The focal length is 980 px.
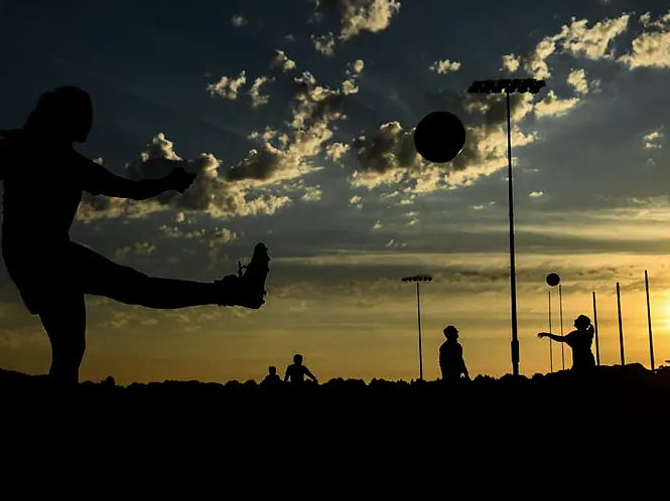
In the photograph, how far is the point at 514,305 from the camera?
43.6 metres

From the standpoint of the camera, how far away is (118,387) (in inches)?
397

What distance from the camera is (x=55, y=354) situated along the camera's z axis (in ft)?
21.4

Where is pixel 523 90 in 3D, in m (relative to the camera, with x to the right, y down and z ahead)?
(9.35, -7.98, 48.88)

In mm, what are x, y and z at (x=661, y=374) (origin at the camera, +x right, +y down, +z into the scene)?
(5450, 2077, 16561)

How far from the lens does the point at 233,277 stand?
7.51m

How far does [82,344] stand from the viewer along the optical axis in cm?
660

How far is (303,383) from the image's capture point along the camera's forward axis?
1212cm

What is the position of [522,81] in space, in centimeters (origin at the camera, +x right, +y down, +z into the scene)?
(921, -830, 4843)

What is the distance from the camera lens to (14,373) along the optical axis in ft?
40.2

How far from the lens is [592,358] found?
16295 mm

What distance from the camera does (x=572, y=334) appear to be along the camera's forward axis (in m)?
16.2
